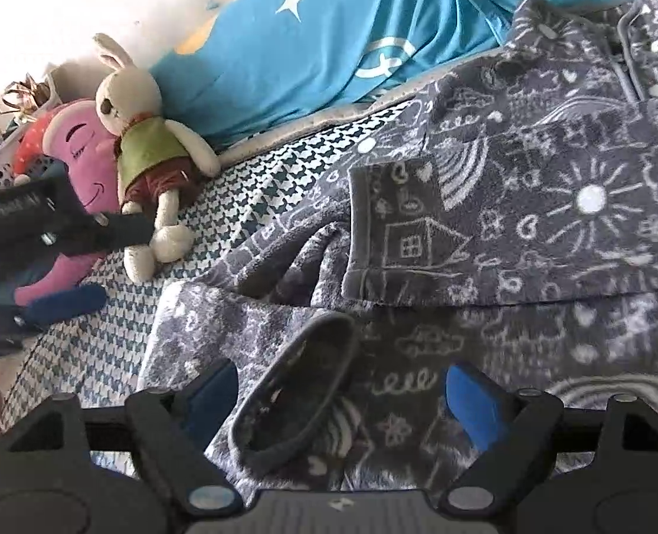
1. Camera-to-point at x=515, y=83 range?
25.6cm
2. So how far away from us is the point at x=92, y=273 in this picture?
57.2cm
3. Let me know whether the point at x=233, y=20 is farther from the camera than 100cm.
no
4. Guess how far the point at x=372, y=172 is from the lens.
24.6cm
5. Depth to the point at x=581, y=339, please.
14.9cm
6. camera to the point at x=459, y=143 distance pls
25.4cm
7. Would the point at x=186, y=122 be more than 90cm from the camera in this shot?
no
